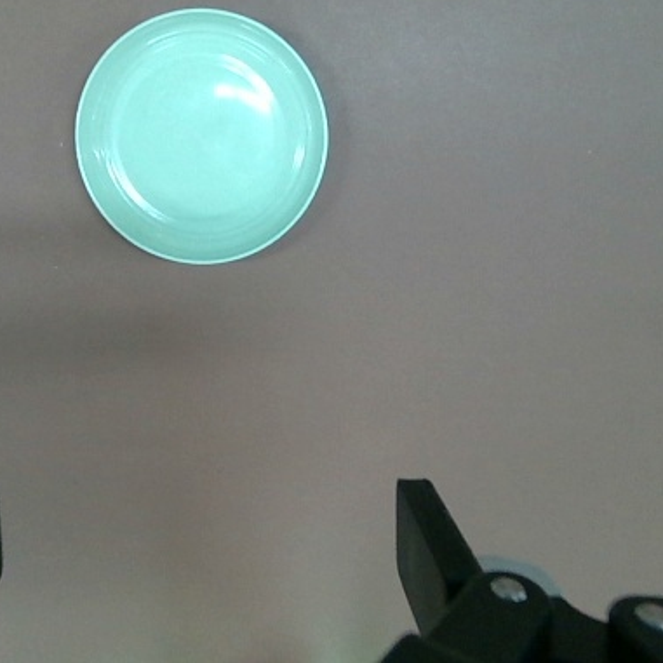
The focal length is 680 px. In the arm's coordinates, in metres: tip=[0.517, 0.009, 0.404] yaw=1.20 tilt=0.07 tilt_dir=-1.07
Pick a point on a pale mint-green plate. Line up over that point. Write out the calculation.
Pale mint-green plate: at (200, 122)
Where the gripper would land: (245, 241)
Gap right in the image ≈ -0.036 m
Gap up in the image ≈ 0.095 m
Image right, in the arm's axes = (cos(yaw), sin(yaw)) = (cos(1.20), sin(1.20)) = (0.362, 0.932)
Image up, in the arm's axes = (-sin(yaw), cos(yaw)) = (-0.932, 0.362)
Move = gap right × image right + gap up × image up = -0.036 × (0.362, 0.932) + 0.095 × (-0.932, 0.362) = (-0.102, 0.001) m
Target = tip + move = (0.517, 0.009) + (-0.102, 0.001) = (0.415, 0.010) m
Distance to move = √((-0.102)² + 0.001²) = 0.102 m
Lined up before the move (within 0.02 m)? 0.102 ≥ 0.02, so no
